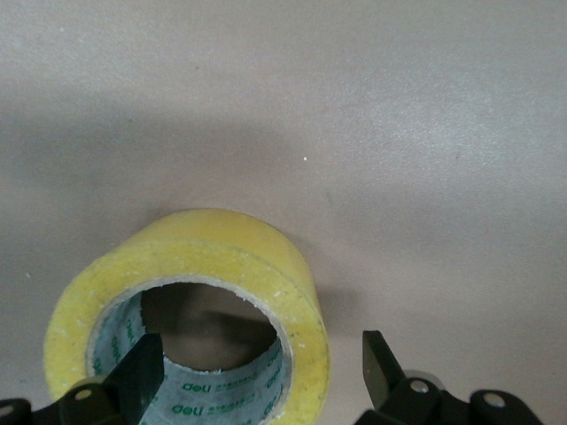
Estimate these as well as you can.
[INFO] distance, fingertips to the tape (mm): 67
